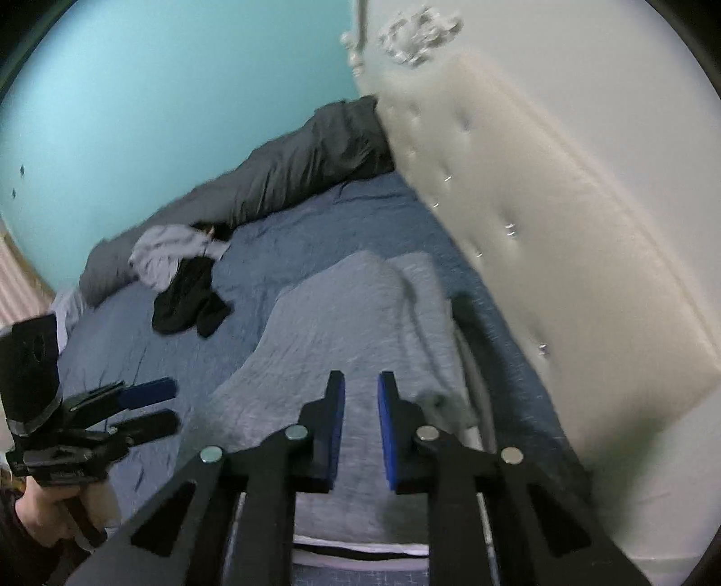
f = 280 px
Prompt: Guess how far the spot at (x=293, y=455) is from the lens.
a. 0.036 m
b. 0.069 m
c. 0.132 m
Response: b

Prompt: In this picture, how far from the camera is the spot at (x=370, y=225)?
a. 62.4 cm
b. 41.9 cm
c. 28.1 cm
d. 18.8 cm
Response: a

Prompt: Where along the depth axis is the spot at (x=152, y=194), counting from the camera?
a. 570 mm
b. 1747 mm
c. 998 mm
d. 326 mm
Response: c

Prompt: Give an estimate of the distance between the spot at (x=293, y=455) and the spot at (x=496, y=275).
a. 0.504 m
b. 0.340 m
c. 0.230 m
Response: b

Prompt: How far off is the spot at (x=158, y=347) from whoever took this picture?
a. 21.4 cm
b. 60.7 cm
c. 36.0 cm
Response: b

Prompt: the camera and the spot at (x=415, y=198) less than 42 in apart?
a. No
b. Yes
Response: b

